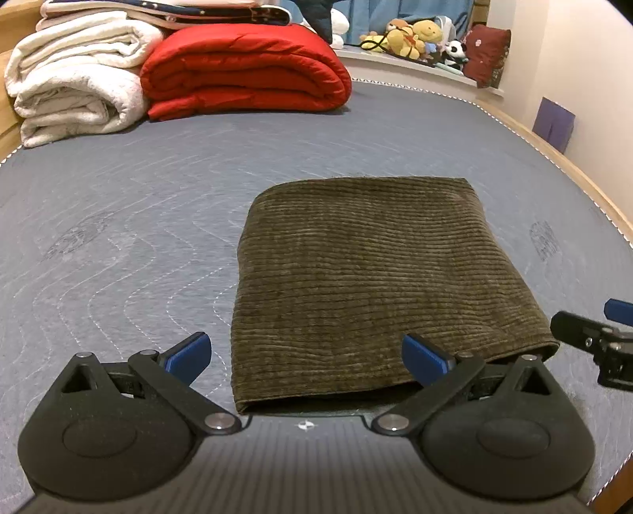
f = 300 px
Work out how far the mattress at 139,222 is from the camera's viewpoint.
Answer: about 36.3 centimeters
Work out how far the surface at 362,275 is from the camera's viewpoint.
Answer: about 24.7 centimeters
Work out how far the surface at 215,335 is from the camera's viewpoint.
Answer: about 25.7 centimeters
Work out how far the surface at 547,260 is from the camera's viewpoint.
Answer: about 38.0 centimeters
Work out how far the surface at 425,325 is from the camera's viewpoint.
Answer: about 21.9 centimeters
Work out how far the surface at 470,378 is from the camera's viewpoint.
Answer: about 7.6 centimeters
